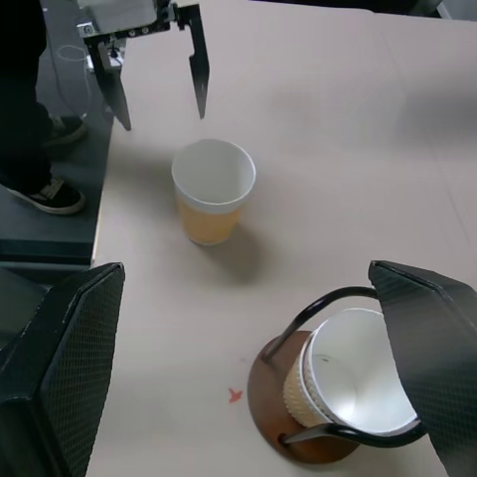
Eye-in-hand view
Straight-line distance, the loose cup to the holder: 0.196 meters.
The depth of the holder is 0.314 meters.
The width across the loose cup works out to 0.064 meters.
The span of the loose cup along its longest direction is 0.094 meters.
